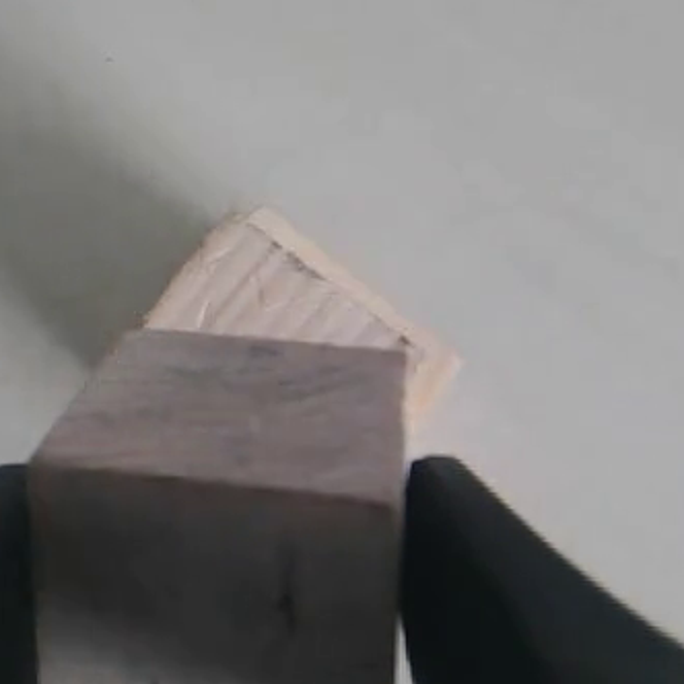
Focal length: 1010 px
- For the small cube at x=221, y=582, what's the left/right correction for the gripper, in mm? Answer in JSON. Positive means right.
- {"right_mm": -1}
